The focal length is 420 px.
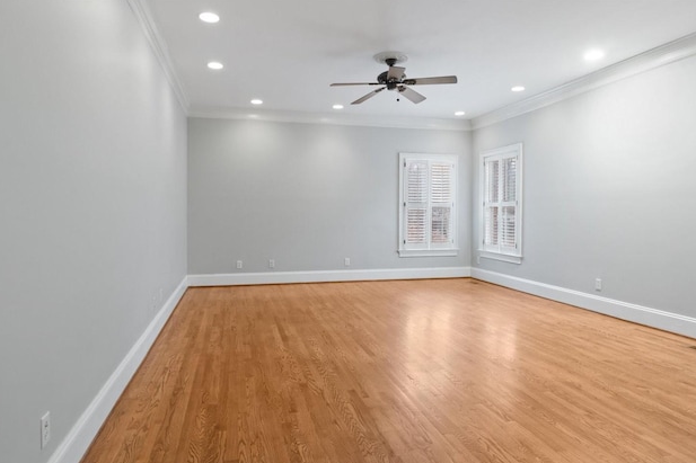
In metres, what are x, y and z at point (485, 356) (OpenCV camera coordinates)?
(1.11, 1.01, 3.40)

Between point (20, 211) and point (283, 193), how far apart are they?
5.50 m

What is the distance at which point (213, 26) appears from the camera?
367cm

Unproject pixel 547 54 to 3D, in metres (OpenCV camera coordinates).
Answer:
(2.07, -1.84, 4.38)

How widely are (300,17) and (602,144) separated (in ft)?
12.3

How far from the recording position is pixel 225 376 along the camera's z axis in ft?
9.66

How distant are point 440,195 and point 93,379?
20.7 feet

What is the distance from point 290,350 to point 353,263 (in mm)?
3750

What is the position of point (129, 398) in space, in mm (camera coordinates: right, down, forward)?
(-1361, 1038, 2594)

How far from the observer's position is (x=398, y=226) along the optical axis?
737 cm

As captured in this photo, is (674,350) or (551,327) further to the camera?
(551,327)

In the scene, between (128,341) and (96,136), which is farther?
(128,341)

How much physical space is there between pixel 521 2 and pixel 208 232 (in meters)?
5.18

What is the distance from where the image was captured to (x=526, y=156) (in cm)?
620

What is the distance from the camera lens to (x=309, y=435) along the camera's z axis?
2157 millimetres

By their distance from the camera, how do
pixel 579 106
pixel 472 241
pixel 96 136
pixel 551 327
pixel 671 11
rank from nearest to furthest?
pixel 96 136 < pixel 671 11 < pixel 551 327 < pixel 579 106 < pixel 472 241

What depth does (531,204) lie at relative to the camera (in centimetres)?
608

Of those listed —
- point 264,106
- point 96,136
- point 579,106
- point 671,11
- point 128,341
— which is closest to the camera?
point 96,136

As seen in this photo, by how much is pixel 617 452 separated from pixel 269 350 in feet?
8.12

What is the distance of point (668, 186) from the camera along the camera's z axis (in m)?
4.21

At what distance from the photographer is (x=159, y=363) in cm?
321

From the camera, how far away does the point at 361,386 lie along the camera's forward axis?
9.10 feet

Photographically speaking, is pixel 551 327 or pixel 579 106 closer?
pixel 551 327
